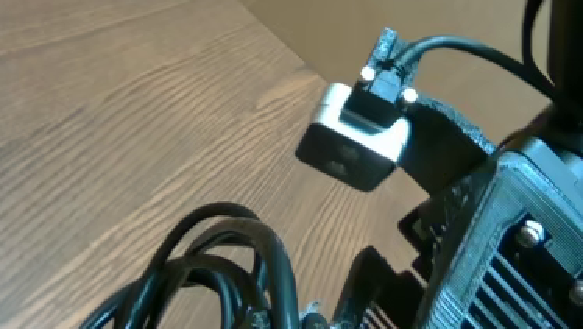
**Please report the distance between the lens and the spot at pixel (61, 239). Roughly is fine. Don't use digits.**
forty-three centimetres

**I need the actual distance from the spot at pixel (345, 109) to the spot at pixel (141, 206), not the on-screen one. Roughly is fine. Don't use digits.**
thirty-six centimetres

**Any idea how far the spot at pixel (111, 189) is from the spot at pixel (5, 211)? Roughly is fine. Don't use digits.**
ten centimetres

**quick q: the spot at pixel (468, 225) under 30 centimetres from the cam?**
yes

